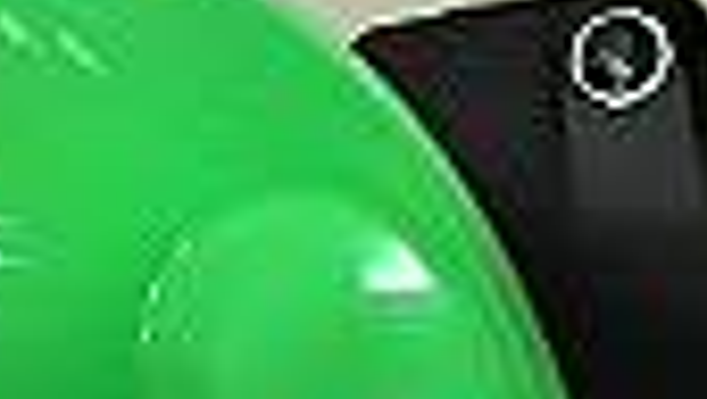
Estimate depth: the green bowl located at (153, 336).
Answer: It's roughly 19.8 cm from the lens.
Tell me: point (453, 137) or point (37, 153), which is nearer the camera?
Answer: Point (37, 153), I think.
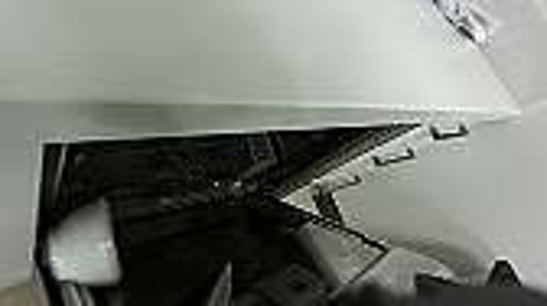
Estimate depth: point (369, 138).
Answer: It's roughly 78.9 cm from the lens.
Tell me: point (525, 125) or point (450, 242), which is nearer the camera?
Answer: Point (525, 125), I think.
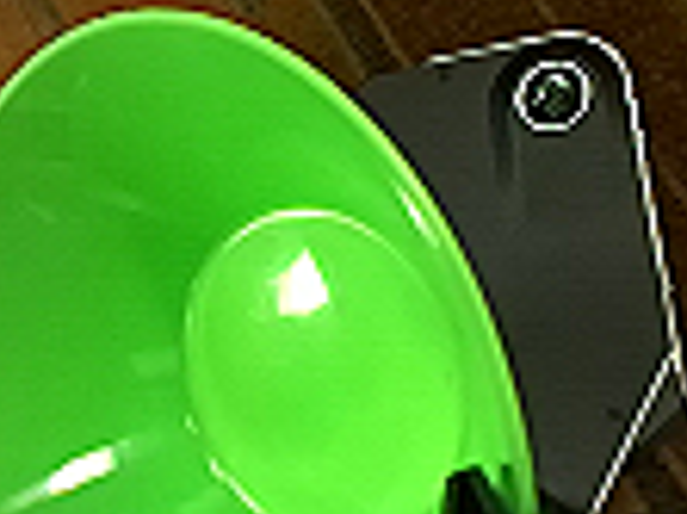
Estimate depth: the big bright green bowl located at (194, 312).
Answer: It's roughly 18.9 cm from the lens.
Tell me: point (318, 15) or point (225, 312), which is nearer the camera?
Answer: Point (225, 312), I think.
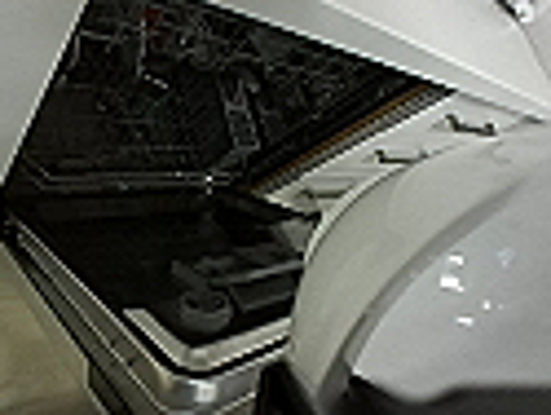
Estimate depth: point (385, 258).
Answer: It's roughly 14.0 cm from the lens.
Tell me: point (473, 373) or point (328, 116), which is nearer the camera?
Answer: Point (473, 373), I think.
